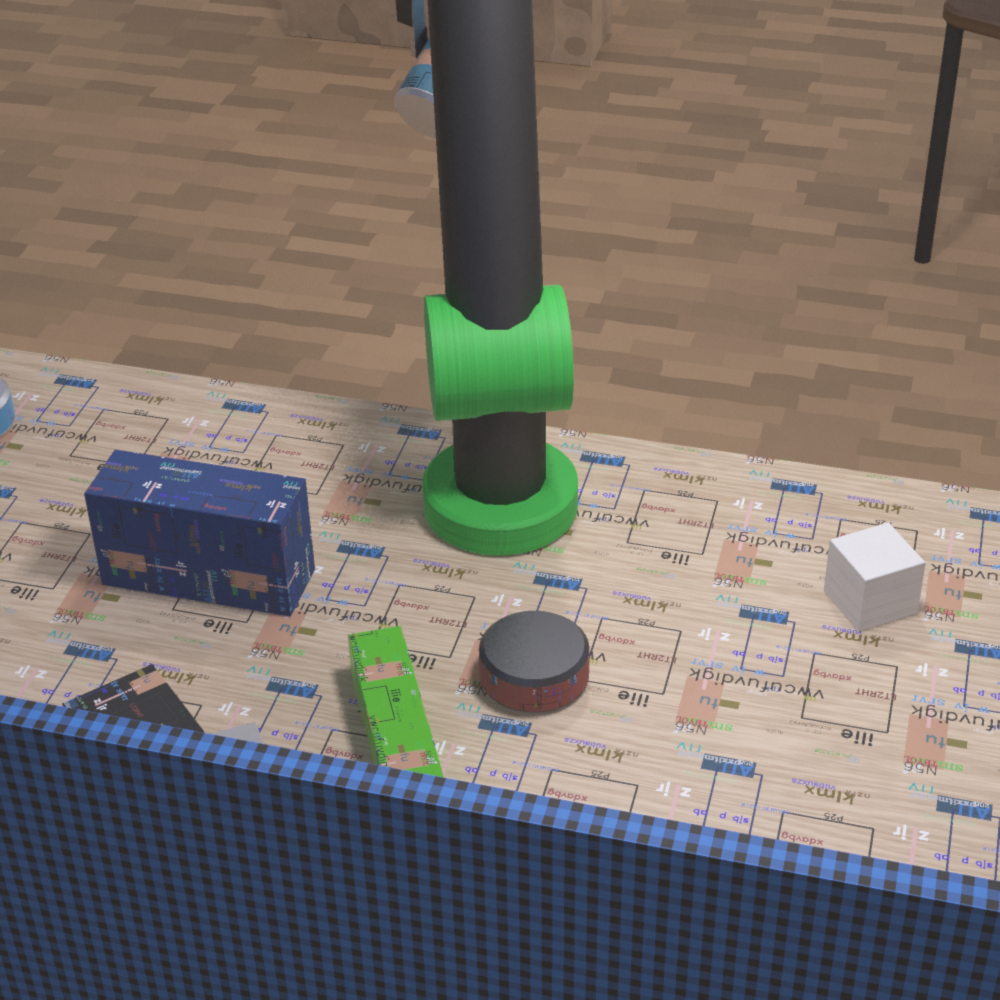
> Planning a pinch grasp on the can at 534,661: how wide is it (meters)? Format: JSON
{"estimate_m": 0.08}
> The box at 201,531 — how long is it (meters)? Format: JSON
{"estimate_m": 0.18}
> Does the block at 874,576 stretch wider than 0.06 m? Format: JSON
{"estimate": true}
